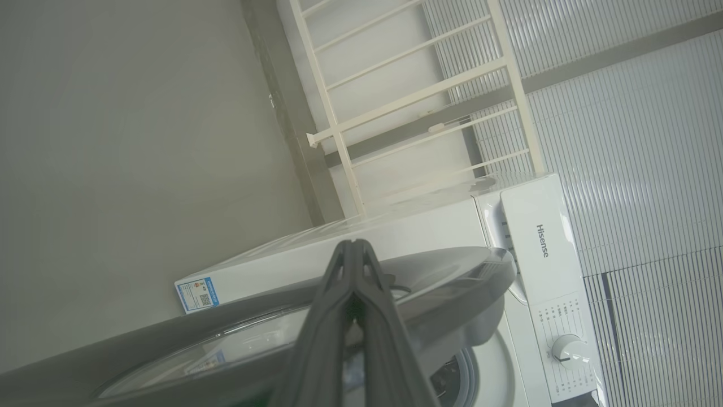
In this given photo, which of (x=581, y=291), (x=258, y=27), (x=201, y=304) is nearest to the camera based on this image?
(x=581, y=291)

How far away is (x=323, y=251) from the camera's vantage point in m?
0.482

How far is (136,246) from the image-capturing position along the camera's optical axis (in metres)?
0.596

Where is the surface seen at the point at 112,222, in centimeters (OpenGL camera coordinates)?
(-52.6, -5.0, -55.9)

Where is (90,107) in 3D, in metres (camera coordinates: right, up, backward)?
(-0.594, 0.199, -0.567)

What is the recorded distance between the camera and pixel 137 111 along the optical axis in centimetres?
67.8

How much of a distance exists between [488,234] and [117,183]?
0.764 metres

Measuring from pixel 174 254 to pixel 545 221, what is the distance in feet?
2.613

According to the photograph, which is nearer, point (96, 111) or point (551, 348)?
point (551, 348)

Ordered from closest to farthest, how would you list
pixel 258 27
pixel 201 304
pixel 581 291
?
pixel 581 291 < pixel 201 304 < pixel 258 27

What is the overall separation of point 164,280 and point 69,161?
0.311 meters

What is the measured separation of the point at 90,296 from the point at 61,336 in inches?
2.99

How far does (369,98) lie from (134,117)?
74.7 cm

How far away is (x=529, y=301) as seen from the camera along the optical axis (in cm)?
43.6

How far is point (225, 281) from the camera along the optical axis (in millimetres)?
539

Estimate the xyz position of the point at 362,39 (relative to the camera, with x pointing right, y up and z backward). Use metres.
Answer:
(0.000, 0.613, -1.048)

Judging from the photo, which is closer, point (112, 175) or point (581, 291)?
point (581, 291)

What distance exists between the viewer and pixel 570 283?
430mm

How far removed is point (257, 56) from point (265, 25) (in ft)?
0.462

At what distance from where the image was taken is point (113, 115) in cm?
61.5

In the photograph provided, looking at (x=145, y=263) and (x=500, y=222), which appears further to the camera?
(x=145, y=263)

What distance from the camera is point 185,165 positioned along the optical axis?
782mm

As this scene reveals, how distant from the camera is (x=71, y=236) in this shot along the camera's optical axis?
0.483 metres
